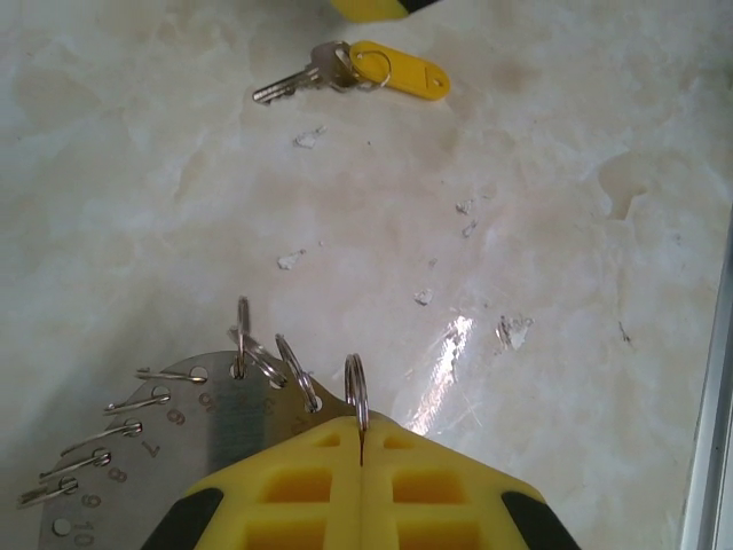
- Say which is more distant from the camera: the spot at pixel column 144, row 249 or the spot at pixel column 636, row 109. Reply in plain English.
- Measured from the camera, the farther of the spot at pixel column 144, row 249 and the spot at pixel column 636, row 109 is the spot at pixel column 636, row 109.
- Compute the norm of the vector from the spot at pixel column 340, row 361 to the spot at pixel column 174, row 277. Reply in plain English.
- The spot at pixel column 174, row 277 lies at a distance from the spot at pixel column 340, row 361 of about 6.3 centimeters.
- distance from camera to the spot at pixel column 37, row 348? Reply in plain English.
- The camera sees the spot at pixel column 37, row 348 at a depth of 13.2 centimeters.
